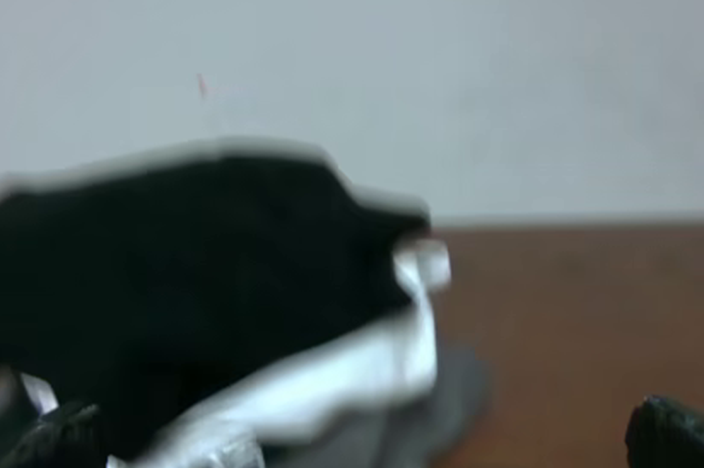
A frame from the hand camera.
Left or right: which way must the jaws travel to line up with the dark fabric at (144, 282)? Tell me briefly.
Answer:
For the dark fabric at (144, 282), it's left.
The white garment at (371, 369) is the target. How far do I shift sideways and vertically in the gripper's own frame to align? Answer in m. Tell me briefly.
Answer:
You'd move 0.002 m right and 0.092 m down.
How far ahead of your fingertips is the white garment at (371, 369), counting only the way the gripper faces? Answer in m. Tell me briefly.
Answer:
0.124 m forward.
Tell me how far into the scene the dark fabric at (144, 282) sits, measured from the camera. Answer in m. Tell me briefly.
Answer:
The dark fabric at (144, 282) sits about 0.210 m away.
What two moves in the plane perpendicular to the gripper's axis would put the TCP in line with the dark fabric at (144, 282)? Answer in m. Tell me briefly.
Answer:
You'd move 0.085 m left and 0.038 m down.
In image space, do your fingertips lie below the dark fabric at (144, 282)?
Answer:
Yes.
